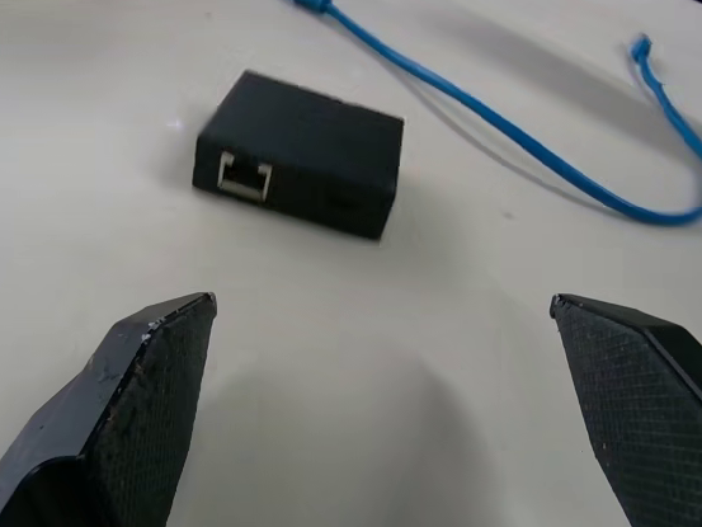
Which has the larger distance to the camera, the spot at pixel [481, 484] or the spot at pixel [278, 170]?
The spot at pixel [278, 170]
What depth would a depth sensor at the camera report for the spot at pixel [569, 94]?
276 millimetres
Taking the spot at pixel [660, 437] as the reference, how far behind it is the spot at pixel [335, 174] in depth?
77 millimetres
